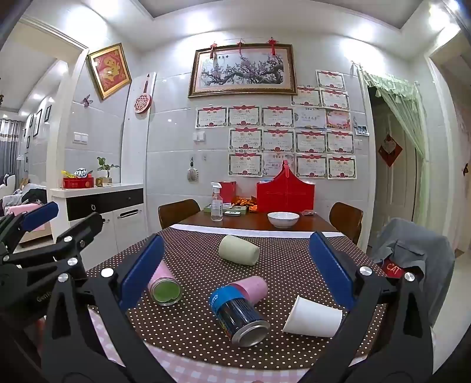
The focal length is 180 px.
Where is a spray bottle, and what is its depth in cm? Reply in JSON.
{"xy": [216, 205], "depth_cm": 102.8}
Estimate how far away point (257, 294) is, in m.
0.306
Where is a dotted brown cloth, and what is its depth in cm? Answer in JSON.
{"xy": [185, 329], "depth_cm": 23.5}
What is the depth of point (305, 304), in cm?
23.1
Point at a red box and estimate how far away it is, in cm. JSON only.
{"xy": [285, 193], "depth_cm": 123.4}
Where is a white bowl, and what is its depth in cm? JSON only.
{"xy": [282, 220], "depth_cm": 86.0}
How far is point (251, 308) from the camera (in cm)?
23.9
